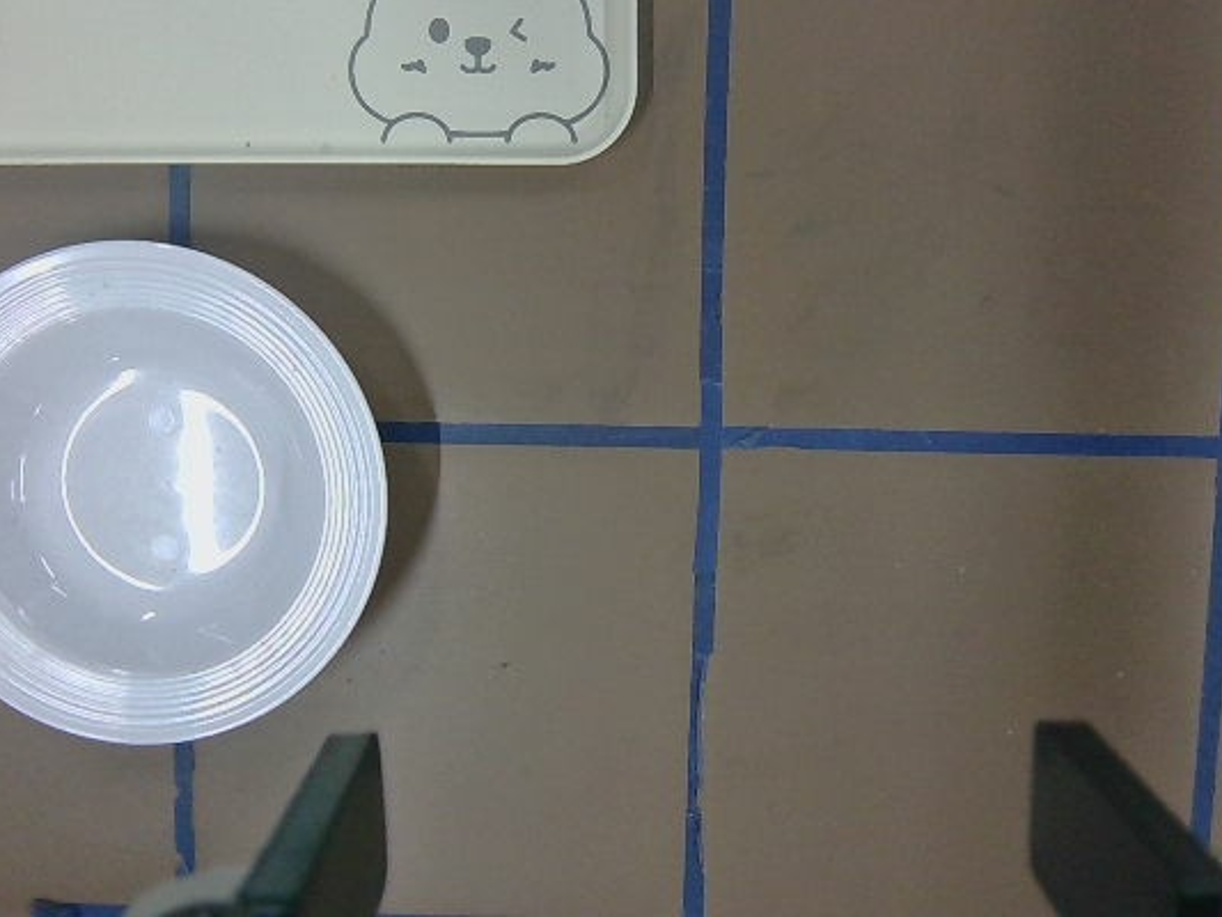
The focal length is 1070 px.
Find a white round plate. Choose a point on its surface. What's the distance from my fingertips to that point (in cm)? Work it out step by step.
Where the fingertips would meet: at (700, 753), depth: about 16.0 cm
White round plate: at (136, 480), depth: about 49.1 cm
Ahead = object depth - fingertip depth = 49.1 - 16.0 = 33.1 cm
Right of the fingertips: about -23.5 cm
Down from the fingertips: about -0.7 cm
Straight-line distance = sqrt(ahead^2 + right^2 + down^2) = sqrt(33.1^2 + (-23.5)^2 + (-0.7)^2) = 40.6 cm
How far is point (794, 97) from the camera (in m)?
0.479
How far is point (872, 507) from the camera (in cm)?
49.6
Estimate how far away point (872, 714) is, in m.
0.504
